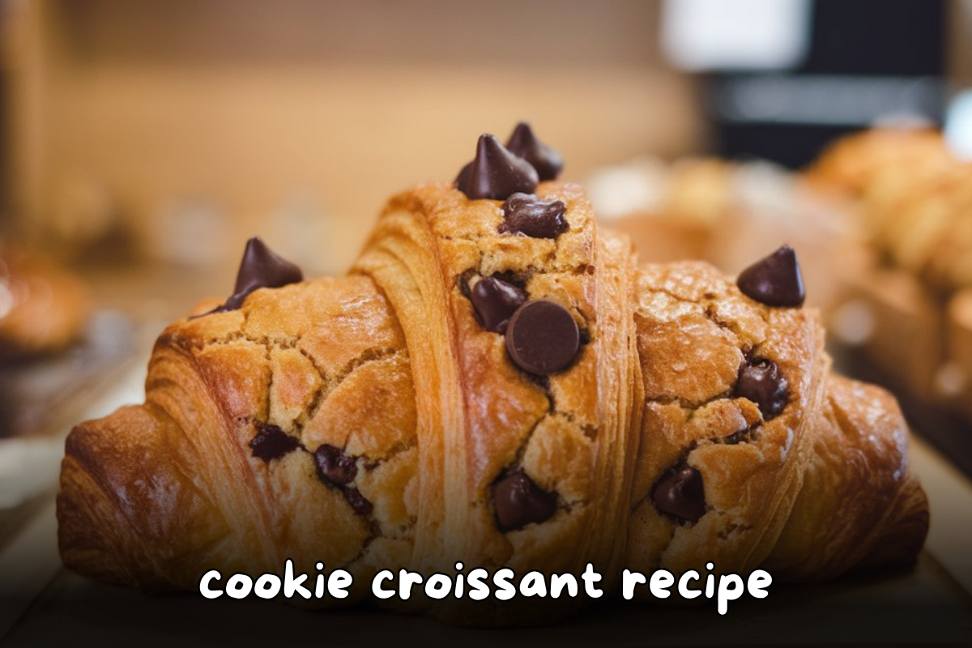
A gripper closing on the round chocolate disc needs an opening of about 1.2 cm.
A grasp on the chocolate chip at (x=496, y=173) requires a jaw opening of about 1.4 cm.
